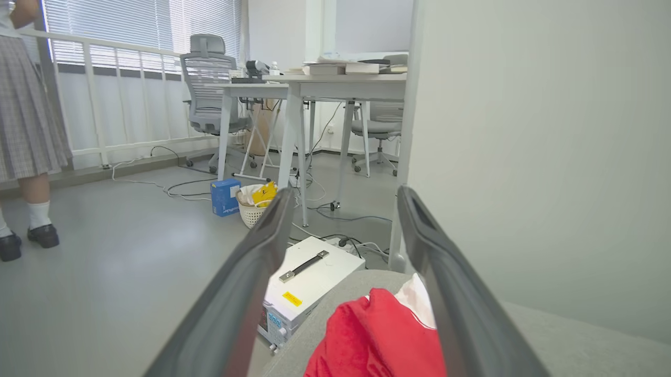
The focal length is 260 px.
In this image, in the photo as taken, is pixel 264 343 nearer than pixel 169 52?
Yes

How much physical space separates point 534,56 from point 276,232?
2.071 ft

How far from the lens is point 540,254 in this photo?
1.843 ft

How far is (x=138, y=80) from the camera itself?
2294 millimetres

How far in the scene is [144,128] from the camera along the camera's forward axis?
246.6cm

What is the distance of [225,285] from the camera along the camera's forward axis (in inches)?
2.59

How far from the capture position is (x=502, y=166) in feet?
1.84

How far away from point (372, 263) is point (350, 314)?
0.85 m

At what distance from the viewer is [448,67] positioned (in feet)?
1.86

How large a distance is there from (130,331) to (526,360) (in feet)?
3.63

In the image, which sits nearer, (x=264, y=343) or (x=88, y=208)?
(x=264, y=343)

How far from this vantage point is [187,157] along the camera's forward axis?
2.76 metres

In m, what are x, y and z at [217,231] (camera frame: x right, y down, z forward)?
(-0.639, 0.285, 1.393)

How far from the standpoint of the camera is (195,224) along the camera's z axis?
4.856ft

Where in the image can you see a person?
(26, 130)

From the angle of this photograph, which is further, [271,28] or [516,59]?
[271,28]

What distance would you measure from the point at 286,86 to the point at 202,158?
7.019 ft

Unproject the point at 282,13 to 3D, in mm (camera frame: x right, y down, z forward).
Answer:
(-546, -1788, 2704)
